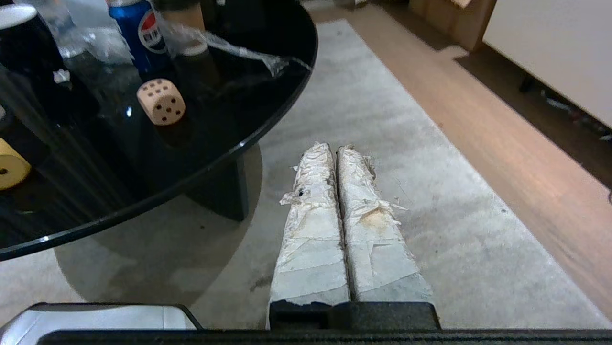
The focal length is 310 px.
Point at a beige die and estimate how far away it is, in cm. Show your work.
Pixel: (161, 101)
Endpoints: (149, 80), (174, 123)
Size in the image = √((174 - 149)² + (123 - 80)²) = 50 px
Real size ≈ 6.9 cm
Distance from the camera = focal length · real size / size in the image = 310 · 6.9 / 50 = 42.8 cm
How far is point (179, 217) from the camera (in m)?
0.869
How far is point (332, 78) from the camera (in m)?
1.293
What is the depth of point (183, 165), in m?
0.407
